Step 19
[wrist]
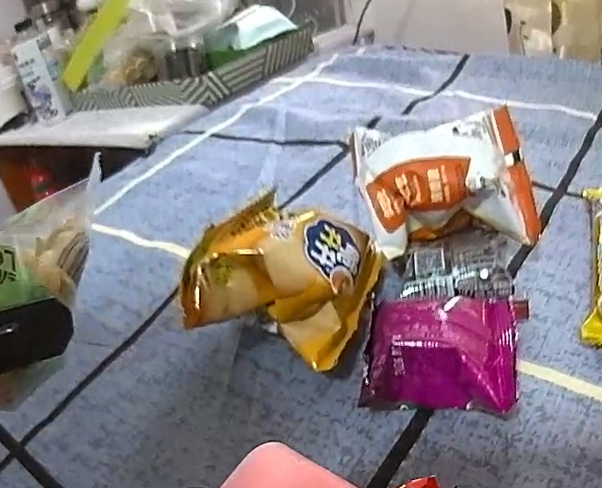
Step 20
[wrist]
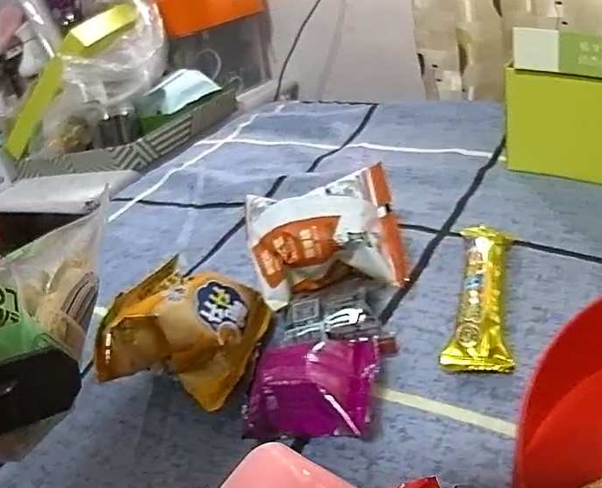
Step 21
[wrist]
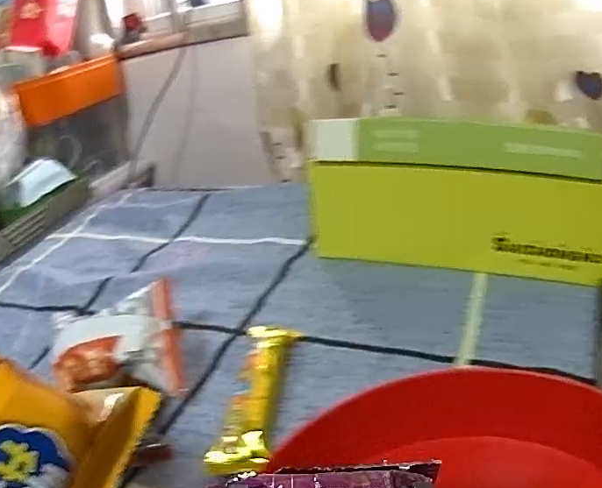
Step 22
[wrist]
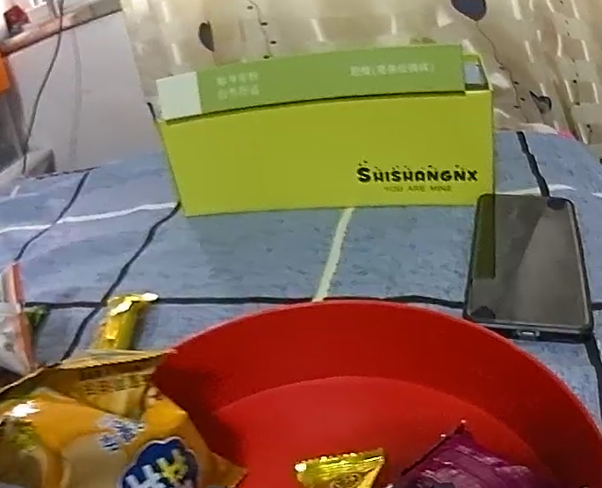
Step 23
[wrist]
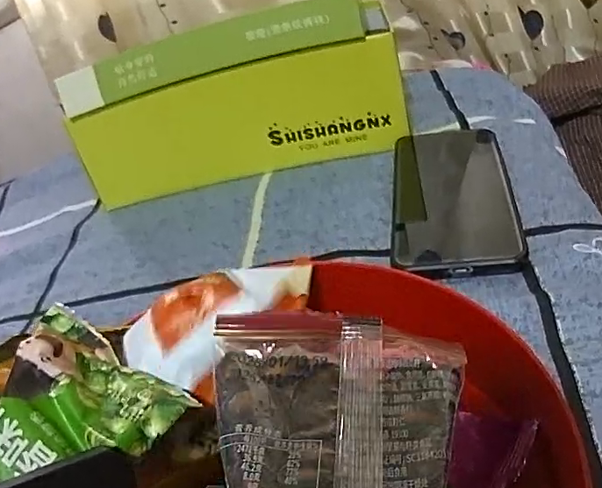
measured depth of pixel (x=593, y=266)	25.9 cm
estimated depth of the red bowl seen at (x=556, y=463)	15.3 cm
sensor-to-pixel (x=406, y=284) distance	21.2 cm
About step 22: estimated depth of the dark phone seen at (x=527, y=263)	32.5 cm
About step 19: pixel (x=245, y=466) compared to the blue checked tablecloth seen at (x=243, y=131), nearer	pixel (x=245, y=466)
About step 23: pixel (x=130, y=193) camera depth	45.2 cm
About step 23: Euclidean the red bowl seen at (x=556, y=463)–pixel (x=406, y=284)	9.1 cm
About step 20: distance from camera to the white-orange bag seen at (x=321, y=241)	29.6 cm
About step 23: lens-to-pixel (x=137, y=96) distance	39.9 cm
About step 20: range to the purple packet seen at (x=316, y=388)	22.9 cm
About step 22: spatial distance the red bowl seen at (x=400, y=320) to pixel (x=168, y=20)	59.5 cm
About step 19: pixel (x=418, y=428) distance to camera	20.1 cm
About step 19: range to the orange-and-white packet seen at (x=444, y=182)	25.0 cm
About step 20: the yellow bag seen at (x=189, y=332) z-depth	25.9 cm
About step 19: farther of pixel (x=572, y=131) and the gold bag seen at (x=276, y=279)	pixel (x=572, y=131)
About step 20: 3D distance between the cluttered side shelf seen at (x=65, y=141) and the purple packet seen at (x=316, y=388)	65.5 cm
